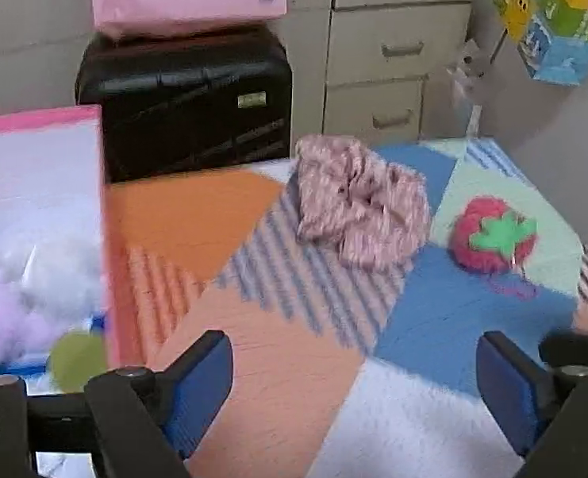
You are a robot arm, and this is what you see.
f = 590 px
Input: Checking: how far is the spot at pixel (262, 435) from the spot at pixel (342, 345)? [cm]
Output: It's about 8 cm.
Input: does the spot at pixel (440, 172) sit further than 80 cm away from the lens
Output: No
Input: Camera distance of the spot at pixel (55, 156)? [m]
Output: 0.37 m.
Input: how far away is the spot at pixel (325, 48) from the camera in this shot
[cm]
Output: Close to 121 cm.
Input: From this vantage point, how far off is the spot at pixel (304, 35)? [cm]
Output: It's about 117 cm away.
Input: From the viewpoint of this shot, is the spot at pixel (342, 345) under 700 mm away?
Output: Yes
